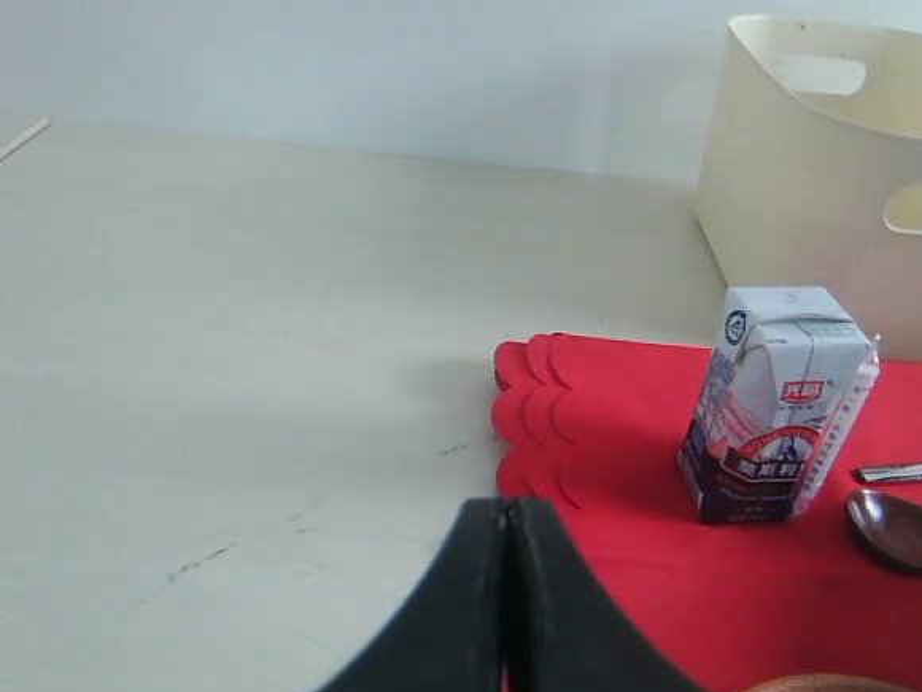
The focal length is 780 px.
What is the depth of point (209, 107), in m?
0.663
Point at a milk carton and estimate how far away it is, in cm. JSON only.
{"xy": [792, 369], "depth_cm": 29.5}
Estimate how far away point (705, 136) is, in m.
0.659
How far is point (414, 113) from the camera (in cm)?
65.8
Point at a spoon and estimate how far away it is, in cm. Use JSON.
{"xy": [919, 540], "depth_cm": 34.9}
